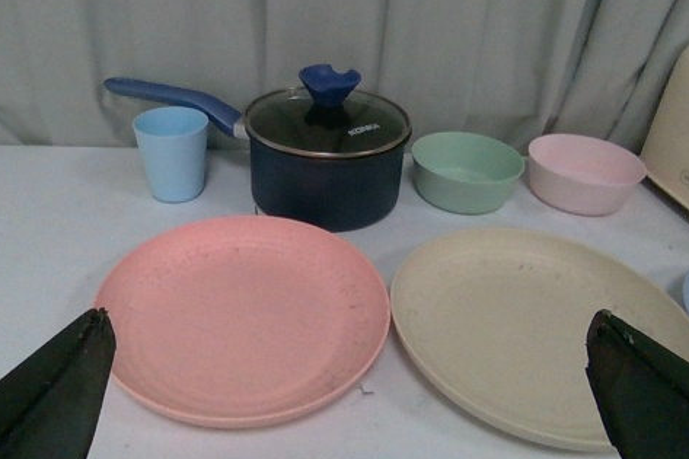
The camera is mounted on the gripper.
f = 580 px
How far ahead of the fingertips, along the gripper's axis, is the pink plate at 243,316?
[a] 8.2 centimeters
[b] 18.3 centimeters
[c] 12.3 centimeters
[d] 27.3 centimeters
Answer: [d]
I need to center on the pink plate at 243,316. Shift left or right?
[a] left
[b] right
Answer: [a]
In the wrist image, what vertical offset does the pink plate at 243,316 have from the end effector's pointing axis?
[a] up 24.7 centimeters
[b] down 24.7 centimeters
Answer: [b]
